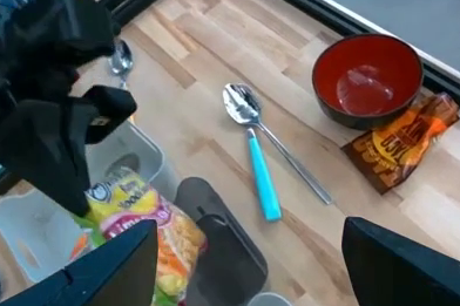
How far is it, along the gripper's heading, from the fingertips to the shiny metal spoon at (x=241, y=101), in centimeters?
Roughly 40 centimeters.
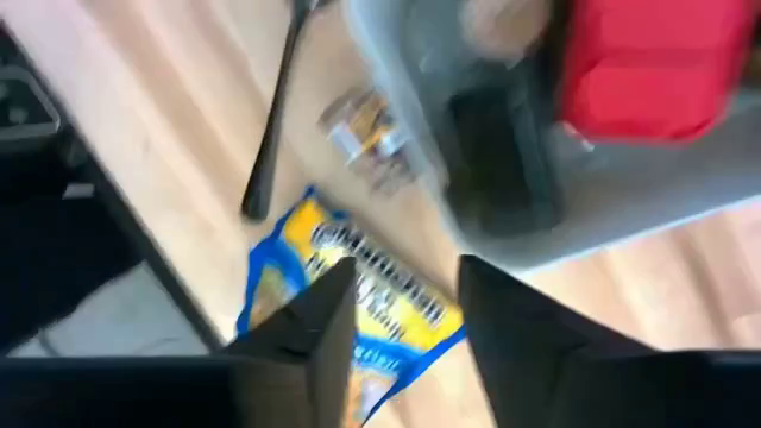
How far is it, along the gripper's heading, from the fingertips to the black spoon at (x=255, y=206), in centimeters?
Roughly 15 centimeters.
